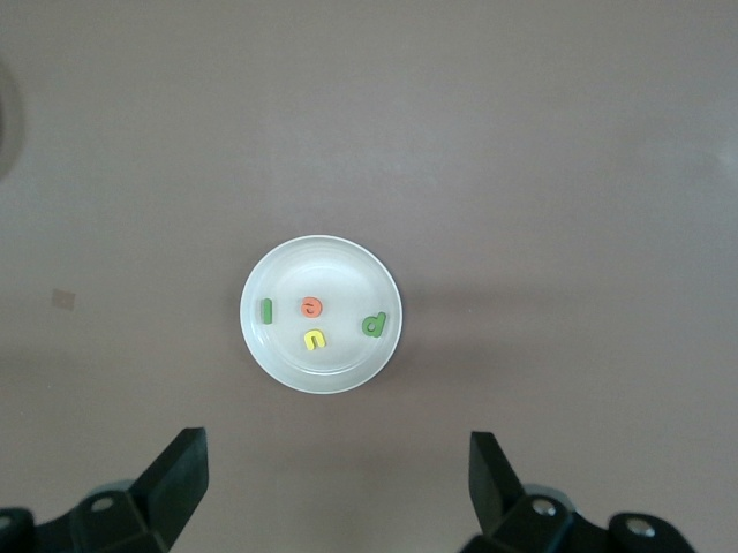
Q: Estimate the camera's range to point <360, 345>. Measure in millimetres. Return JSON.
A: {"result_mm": 569}
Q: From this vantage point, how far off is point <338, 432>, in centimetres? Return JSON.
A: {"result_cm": 58.9}
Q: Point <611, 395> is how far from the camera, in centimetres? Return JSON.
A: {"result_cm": 57.0}
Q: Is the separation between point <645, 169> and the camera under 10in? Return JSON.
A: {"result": false}
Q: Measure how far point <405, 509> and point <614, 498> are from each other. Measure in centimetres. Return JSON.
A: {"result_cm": 27.6}
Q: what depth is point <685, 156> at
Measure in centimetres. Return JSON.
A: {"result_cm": 53.3}
